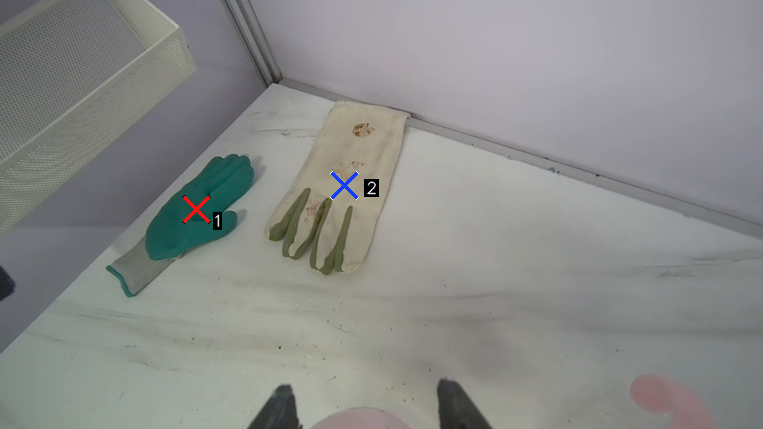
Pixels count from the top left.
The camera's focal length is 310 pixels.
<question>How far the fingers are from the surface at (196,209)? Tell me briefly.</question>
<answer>Close to 411 mm.</answer>
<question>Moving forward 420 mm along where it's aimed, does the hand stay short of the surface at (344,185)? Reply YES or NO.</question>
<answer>NO</answer>
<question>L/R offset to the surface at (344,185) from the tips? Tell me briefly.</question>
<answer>Maybe 30 mm left.</answer>
